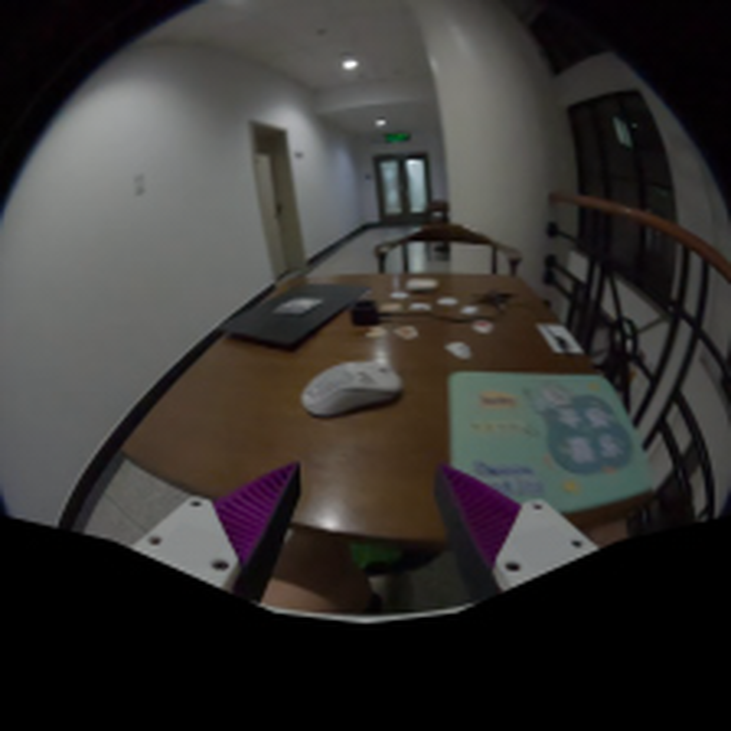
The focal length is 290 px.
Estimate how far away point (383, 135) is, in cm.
543.1
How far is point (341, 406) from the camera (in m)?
0.337
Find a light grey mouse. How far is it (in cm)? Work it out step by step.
Location: (347, 389)
Edges: (301, 400), (395, 375)
Size in the image = sqrt((395 - 301)**2 + (400 - 375)**2) = 97 px
True size ~ 12.4 cm
Depth = focal length * true size / size in the image = 290 * 12.4 / 97 = 37.1 cm
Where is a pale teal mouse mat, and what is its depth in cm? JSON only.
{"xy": [546, 432], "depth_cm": 26.8}
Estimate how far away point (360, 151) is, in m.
5.792
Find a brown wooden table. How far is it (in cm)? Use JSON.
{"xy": [262, 409], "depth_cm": 35.7}
